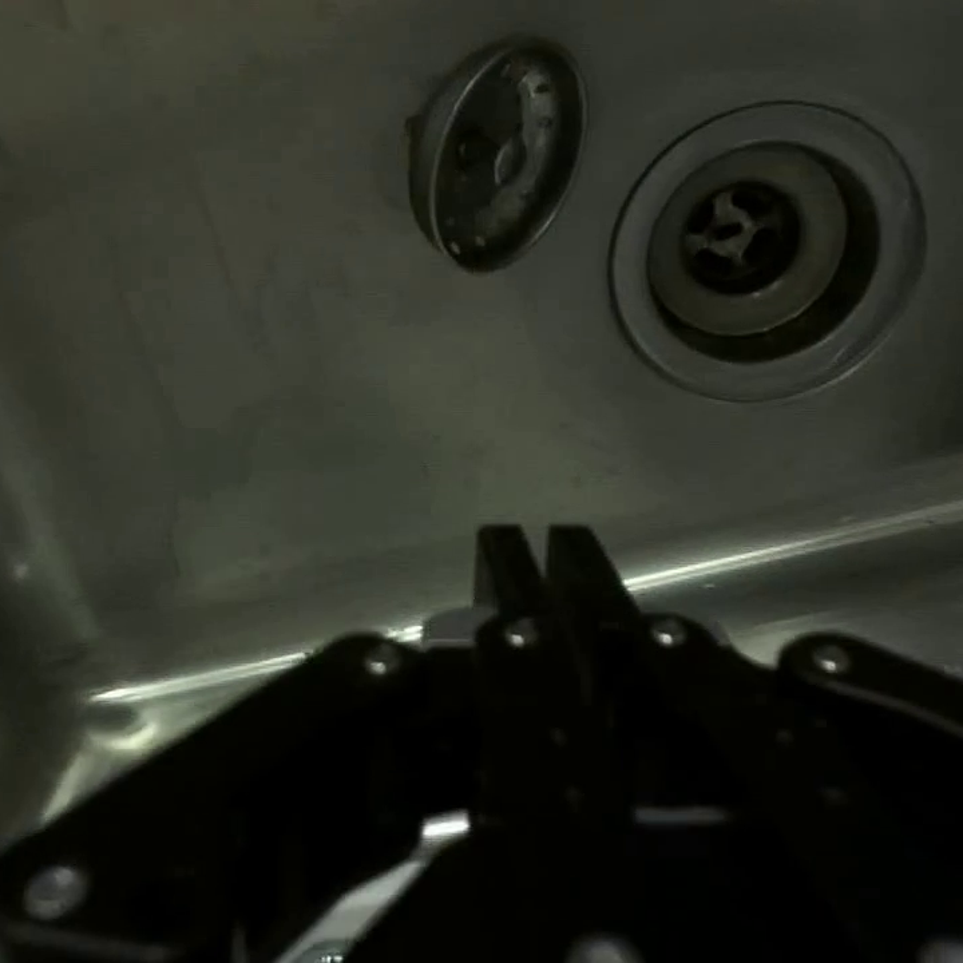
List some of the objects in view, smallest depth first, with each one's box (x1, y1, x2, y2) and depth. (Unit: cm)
1. round stainless steel object: [408, 37, 586, 272], 33.6 cm
2. round stainless steel object: [649, 144, 847, 337], 38.8 cm
3. metal sink drain: [611, 104, 924, 400], 39.0 cm

